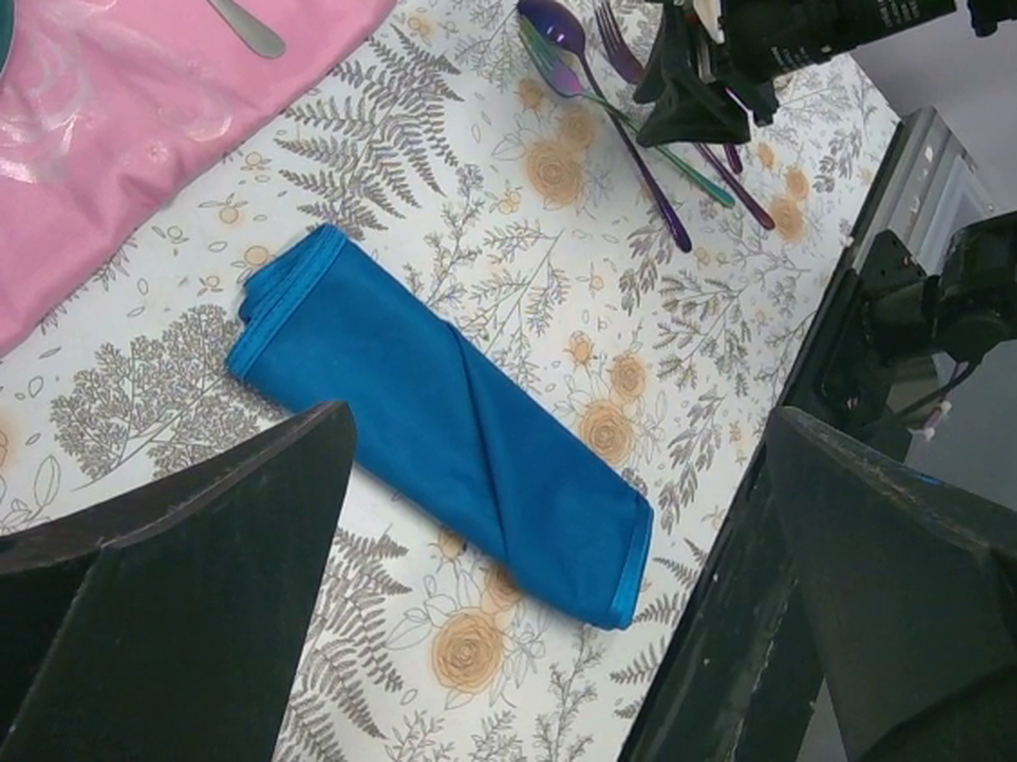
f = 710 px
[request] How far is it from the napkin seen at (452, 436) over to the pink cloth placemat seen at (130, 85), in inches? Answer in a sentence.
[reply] As the crow flies, the napkin seen at (452, 436) to the pink cloth placemat seen at (130, 85) is 8.9 in.
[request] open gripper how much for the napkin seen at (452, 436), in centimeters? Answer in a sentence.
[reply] The real-world width of the napkin seen at (452, 436) is close to 8.1 cm.
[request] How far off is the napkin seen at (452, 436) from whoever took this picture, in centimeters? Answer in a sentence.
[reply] Relative to the camera, the napkin seen at (452, 436) sits at a depth of 36.8 cm.
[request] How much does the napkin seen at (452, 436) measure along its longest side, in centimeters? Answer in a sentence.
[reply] The span of the napkin seen at (452, 436) along its longest direction is 25.5 cm.
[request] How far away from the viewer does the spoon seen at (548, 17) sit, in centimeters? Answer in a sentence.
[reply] The spoon seen at (548, 17) is at a depth of 47.4 cm.
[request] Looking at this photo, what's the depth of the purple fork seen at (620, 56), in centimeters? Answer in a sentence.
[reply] The estimated depth of the purple fork seen at (620, 56) from the camera is 51.5 cm.
